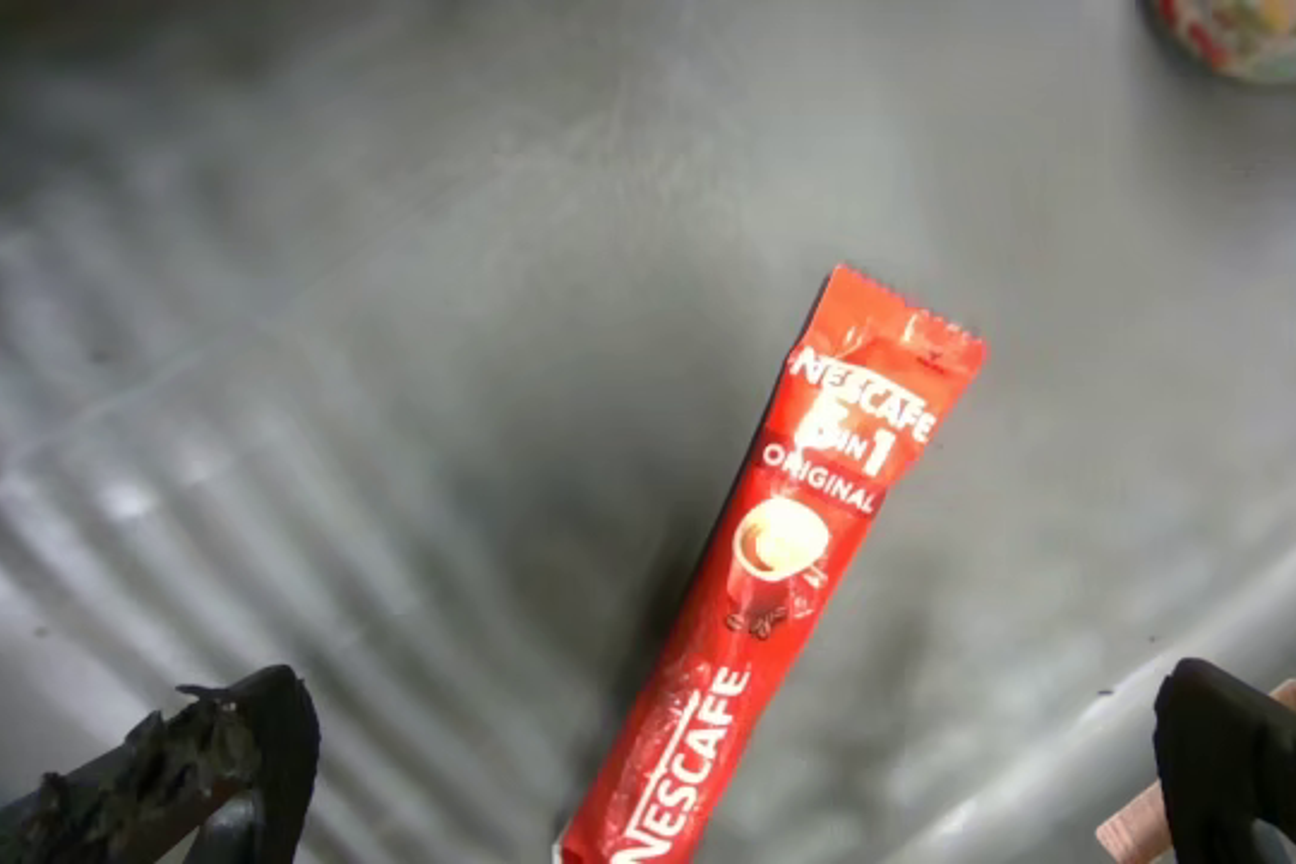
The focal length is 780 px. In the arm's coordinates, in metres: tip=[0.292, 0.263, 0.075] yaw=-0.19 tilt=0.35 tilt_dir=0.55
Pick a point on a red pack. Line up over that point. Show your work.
Red pack: pixel (882, 363)
Going straight down, the gripper lands at: (663, 535)
Error right in the picture ≈ 0.044 m
Error up in the picture ≈ 0.034 m
Picture right, in the arm's axes = (cos(yaw), sin(yaw)) = (cos(-0.19), sin(-0.19)) = (0.982, -0.189)
Picture up, in the arm's axes = (-sin(yaw), cos(yaw)) = (0.189, 0.982)
Move = error right × picture right + error up × picture up = 0.044 × (0.982, -0.189) + 0.034 × (0.189, 0.982) = (0.050, 0.025) m
Goal = tip + move = (0.292, 0.263) + (0.050, 0.025) = (0.342, 0.288) m
Distance to move = √(0.050² + 0.025²) = 0.056 m
Lined up already (within 0.02 m)? 0.056 ≥ 0.02, so no
